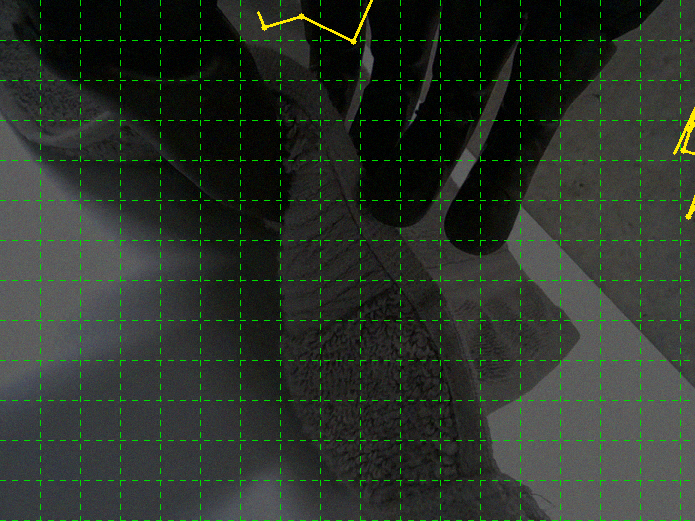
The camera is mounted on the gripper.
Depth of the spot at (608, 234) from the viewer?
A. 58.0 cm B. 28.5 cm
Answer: A
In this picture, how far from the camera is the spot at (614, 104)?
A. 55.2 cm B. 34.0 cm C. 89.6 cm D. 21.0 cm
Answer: A
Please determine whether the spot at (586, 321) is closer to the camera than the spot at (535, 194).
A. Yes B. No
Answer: A
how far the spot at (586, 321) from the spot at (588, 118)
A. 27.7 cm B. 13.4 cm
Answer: A
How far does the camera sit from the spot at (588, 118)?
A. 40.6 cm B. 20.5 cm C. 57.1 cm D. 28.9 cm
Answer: C
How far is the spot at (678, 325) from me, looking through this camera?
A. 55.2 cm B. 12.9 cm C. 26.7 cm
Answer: A
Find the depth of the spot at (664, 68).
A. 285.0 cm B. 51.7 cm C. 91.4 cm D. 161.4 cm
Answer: B
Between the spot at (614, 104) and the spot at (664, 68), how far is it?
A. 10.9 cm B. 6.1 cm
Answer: B
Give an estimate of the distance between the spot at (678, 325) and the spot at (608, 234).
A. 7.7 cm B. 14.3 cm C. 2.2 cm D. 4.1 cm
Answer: B
